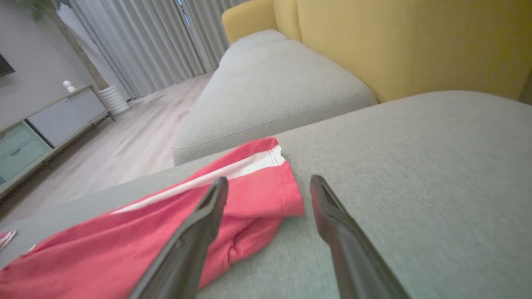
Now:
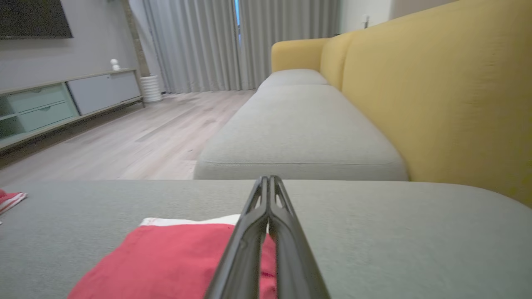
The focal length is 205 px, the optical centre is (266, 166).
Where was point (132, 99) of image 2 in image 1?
[100, 116]
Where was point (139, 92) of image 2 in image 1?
[104, 107]
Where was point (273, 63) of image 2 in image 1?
[228, 33]
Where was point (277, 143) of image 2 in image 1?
[244, 109]
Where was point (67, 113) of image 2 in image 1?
[39, 150]
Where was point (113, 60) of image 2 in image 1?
[65, 82]
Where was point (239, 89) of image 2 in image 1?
[203, 72]
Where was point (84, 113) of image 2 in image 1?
[56, 144]
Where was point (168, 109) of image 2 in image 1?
[139, 115]
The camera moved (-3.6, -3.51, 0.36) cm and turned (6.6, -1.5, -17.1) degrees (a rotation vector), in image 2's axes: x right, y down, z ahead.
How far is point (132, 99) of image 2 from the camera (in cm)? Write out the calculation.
Same point in image 1: (100, 116)
Lens distortion: small
Without the rotation = (100, 116) rotated by (-6.6, 1.5, 17.1) degrees = (131, 98)
Disparity in x = 131 - 132 = -1 px, too small to triangulate
Estimated depth: about 247.6 cm
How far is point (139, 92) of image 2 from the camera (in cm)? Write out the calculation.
Same point in image 1: (104, 107)
Lens distortion: small
Without the rotation = (104, 107) rotated by (-6.6, 1.5, 17.1) degrees = (138, 91)
Disparity in x = 138 - 139 = -1 px, too small to triangulate
Estimated depth: about 257.6 cm
